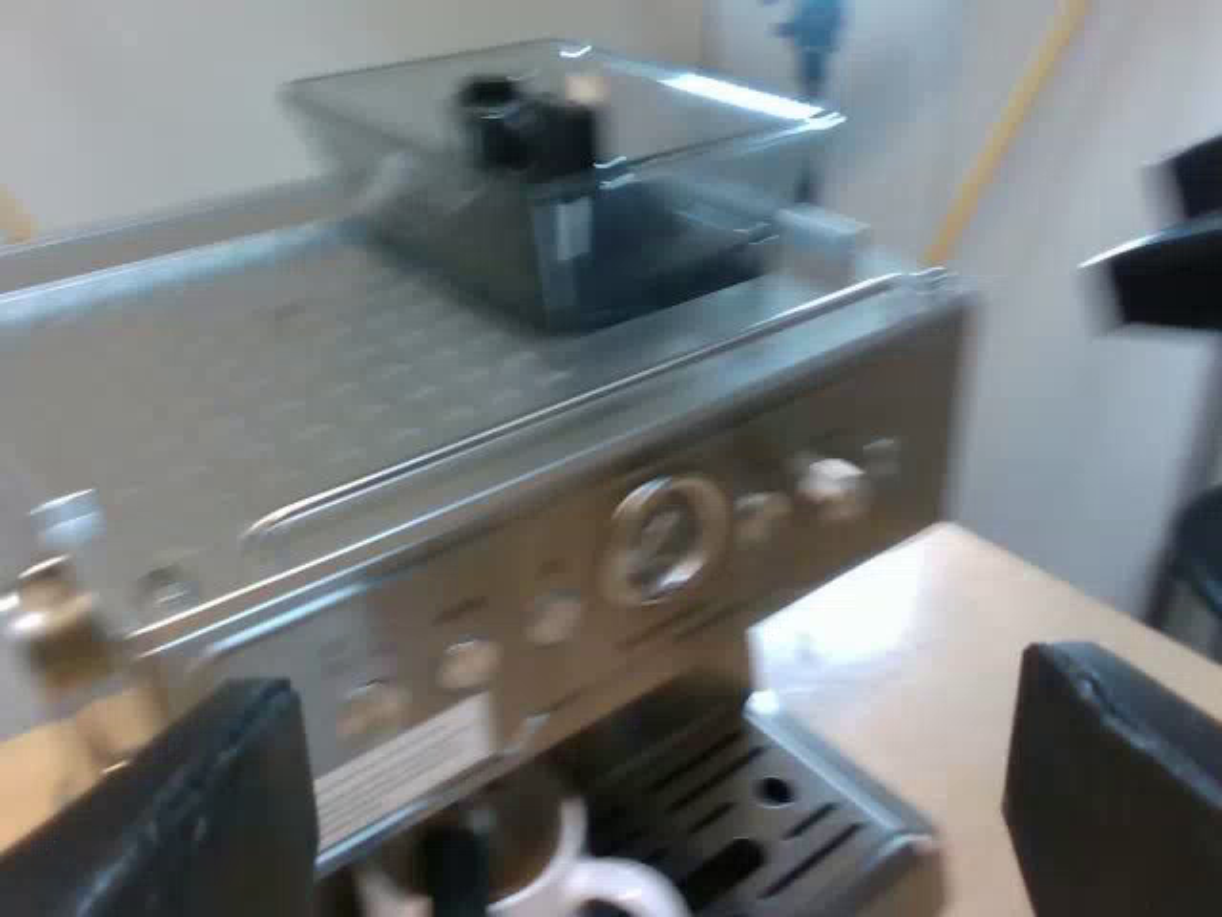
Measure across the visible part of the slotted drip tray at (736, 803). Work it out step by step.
True size ~ 15.1 cm
Edges: (589, 806), (905, 806)
Size in pixels = 905 - 589 = 316 px
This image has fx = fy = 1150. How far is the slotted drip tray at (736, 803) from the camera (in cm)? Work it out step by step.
Distance = focal length * true size / size in pixels = 1150 * 15.1 / 316 = 55.0 cm
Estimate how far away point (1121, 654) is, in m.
0.737
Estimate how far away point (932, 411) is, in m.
0.415
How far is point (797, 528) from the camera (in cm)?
39.1
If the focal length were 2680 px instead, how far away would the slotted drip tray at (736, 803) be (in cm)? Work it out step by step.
Distance = focal length * true size / size in pixels = 2680 * 15.1 / 316 = 128.1 cm
